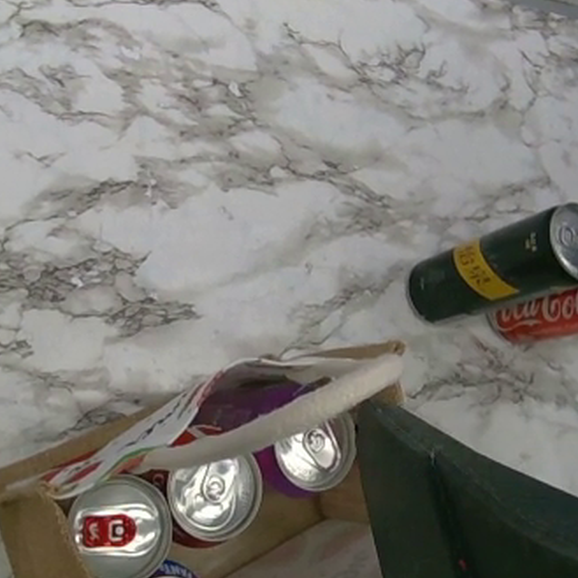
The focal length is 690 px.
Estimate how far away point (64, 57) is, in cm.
48.8
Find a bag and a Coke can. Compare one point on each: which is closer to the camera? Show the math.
Bag: pixel (283, 540), depth ≈ 48.8 cm
Coke can: pixel (120, 522), depth ≈ 31.6 cm
Comparison: 31.6 < 48.8
Closer to the camera: Coke can
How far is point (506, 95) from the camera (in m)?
0.66
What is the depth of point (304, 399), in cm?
22.5
